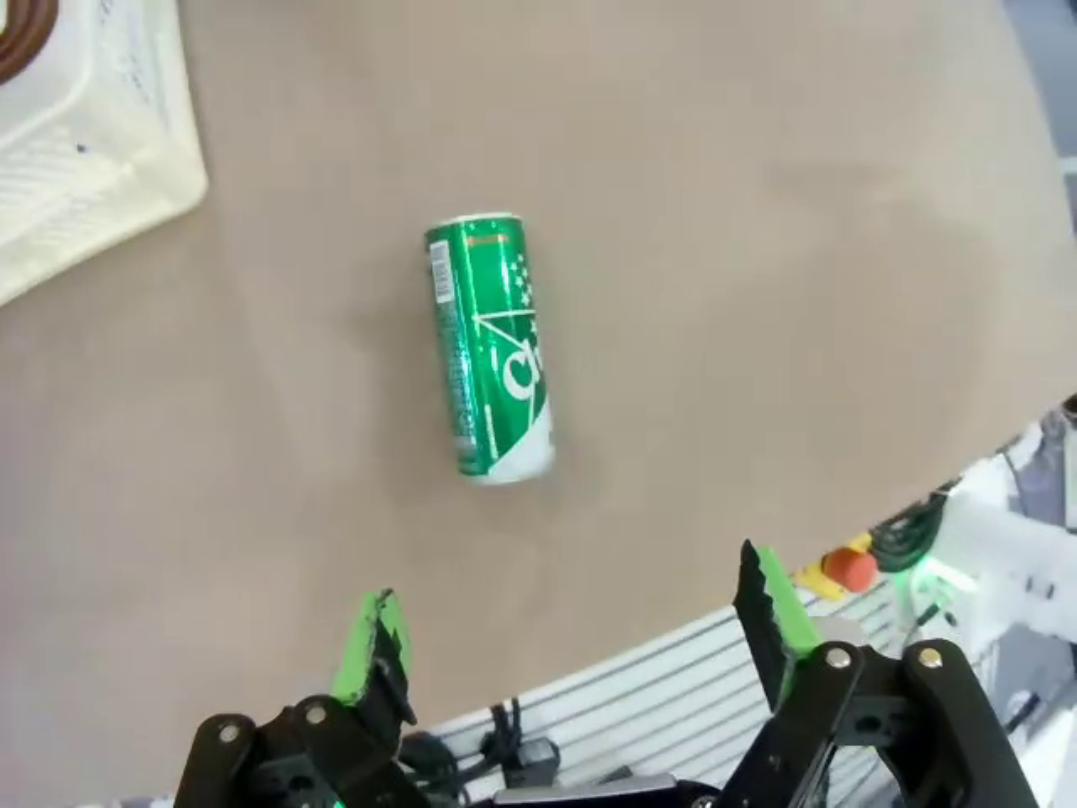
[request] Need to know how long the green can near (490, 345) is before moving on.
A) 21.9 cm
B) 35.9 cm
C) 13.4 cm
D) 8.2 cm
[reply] C
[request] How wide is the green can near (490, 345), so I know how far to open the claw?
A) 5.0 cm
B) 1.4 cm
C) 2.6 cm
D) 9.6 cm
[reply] A
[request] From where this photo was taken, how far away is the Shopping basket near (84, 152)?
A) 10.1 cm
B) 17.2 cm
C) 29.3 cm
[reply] B
